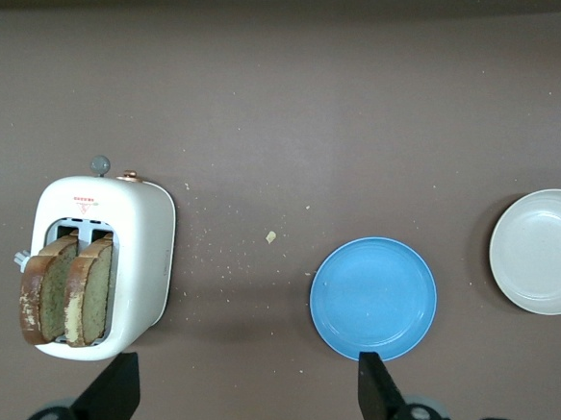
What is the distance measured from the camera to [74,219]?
436 mm

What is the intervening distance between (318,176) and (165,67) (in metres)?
0.300

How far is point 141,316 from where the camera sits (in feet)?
1.569

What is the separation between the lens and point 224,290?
0.599 meters

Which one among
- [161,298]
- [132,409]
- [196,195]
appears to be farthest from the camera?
[196,195]

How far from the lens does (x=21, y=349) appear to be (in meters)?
0.593

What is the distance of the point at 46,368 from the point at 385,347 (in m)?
0.555

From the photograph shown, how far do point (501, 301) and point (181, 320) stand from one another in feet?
1.719

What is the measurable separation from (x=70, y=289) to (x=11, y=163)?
0.354 metres

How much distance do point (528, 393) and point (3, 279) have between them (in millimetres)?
883

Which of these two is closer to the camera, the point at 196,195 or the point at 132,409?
the point at 132,409

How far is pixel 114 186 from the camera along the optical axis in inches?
17.29

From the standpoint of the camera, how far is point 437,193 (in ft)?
1.979

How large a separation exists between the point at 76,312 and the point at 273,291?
1.008 ft

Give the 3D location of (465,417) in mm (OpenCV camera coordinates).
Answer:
(306, 345, 609)

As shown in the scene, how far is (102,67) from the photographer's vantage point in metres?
0.590

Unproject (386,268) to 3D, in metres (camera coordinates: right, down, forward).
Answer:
(0.169, 0.094, 0.597)

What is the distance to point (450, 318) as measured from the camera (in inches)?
23.88

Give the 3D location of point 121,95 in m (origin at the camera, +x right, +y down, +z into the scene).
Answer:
(-0.253, -0.182, 0.591)

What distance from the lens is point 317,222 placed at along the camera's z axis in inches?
23.64

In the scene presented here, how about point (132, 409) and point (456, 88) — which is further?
point (456, 88)

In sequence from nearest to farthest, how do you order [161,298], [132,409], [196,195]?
[132,409], [161,298], [196,195]
